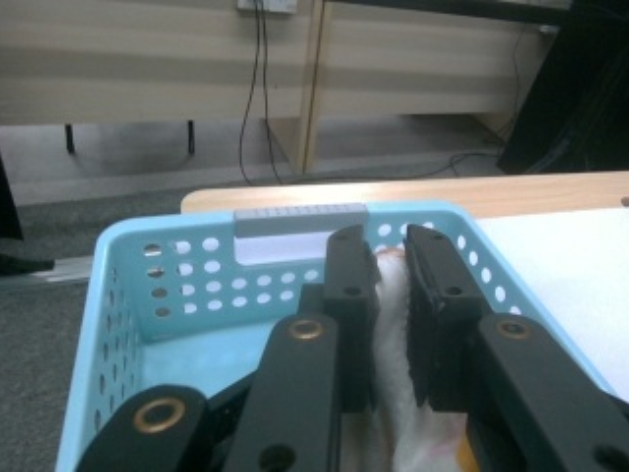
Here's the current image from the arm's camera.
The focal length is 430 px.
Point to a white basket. The camera can't see the white basket from here.
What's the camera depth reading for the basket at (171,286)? Approximately 24.8 cm
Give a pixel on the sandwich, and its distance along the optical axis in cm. There isn't a sandwich in this view.
